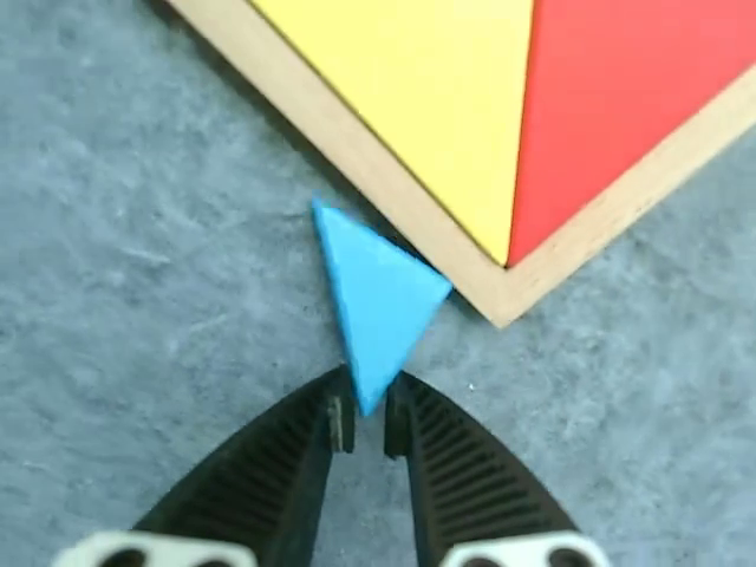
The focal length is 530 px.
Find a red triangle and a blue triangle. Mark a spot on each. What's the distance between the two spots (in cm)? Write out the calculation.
Red triangle: at (620, 71), depth ≈ 9.2 cm
Blue triangle: at (390, 294), depth ≈ 10.8 cm
Difference across the image ≈ 5.6 cm
Depth difference = 10.8 − 9.2 = 1.6 cm
Total distance = √(difference across the image² + depth difference²) = √(5.6² + 1.6²) = 5.8 cm
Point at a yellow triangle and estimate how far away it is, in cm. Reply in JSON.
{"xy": [429, 70], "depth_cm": 9.4}
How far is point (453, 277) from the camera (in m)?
0.11
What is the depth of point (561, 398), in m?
0.13
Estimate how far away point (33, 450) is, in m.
0.14
